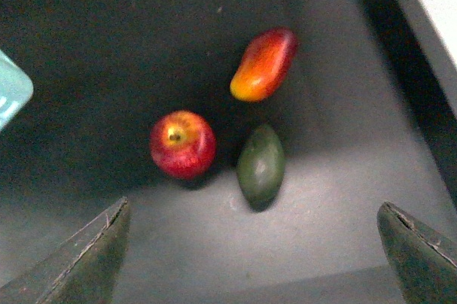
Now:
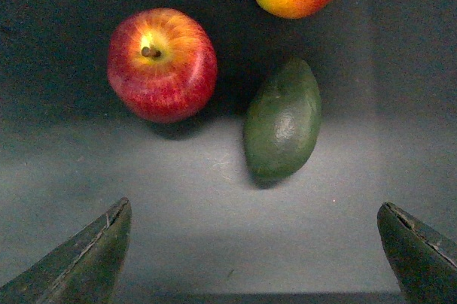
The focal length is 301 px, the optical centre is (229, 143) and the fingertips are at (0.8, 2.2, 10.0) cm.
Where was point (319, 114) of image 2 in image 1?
[282, 154]
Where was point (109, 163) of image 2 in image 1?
[155, 213]
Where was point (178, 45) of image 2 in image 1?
[189, 130]
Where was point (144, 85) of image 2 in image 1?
[173, 156]
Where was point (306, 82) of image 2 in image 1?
[269, 137]
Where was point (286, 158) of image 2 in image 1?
[264, 184]
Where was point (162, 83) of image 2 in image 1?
[183, 153]
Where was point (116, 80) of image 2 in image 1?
[157, 156]
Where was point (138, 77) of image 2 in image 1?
[169, 152]
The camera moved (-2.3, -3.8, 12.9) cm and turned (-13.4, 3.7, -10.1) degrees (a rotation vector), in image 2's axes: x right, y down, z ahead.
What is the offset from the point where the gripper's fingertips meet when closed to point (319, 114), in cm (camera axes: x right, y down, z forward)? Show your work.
Match in image 1: (282, 154)
Lens distortion: small
With the camera's turn undone = (282, 154) rotated by (13.4, -3.7, 10.1) degrees = (266, 91)
Disparity in x = 266 − 319 = -53 px
Pixels from centre = 266 − 229 = 37 px
Depth = (focal length × move right − pixels from centre × move ahead) ÷ disparity = (301 × (-2.3) − 37 × 12.9) ÷ (-53) = (-692.3 − 477.3) ÷ (-53) = -1169.6 ÷ (-53) = 22.1 cm
Right of the camera = (x − centre x) × depth ÷ focal length = (319 − 229) × 22.1 ÷ 301 = 6.6 cm
Down from the camera = (y − centre y) × depth ÷ focal length = (114 − 143) × 22.1 ÷ 301 = -2.1 cm
Offset = (right, down, depth) − fingertips = (6.6, -2.1, 22.1) − (0.8, 2.2, 10.0) = (5.8, -4.3, 12.1) cm
Is that point where the fingertips would close? no
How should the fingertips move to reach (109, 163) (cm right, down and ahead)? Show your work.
Match in image 1: (155, 213)
Lens distortion: small
With the camera's turn undone = (155, 213) rotated by (13.4, -3.7, 10.1) degrees = (131, 127)
Disparity in y = 127 − 163 = -36 px
Pixels from centre = 127 − 143 = -16 px
Depth = (focal length × move down − pixels from centre × move ahead) ÷ disparity = (301 × (-3.8) − (-16) × 12.9) ÷ (-36) = (-1143.8 − (-206.4)) ÷ (-36) = -937.4 ÷ (-36) = 26.0 cm
Right of the camera = (x − centre x) × depth ÷ focal length = (109 − 229) × 26.0 ÷ 301 = -10.4 cm
Down from the camera = (y − centre y) × depth ÷ focal length = (163 − 143) × 26.0 ÷ 301 = 1.7 cm
Offset = (right, down, depth) − fingertips = (-10.4, 1.7, 26.0) − (0.8, 2.2, 10.0) = (-11.2, -0.5, 16.0) cm
Is that point where the fingertips would close? no
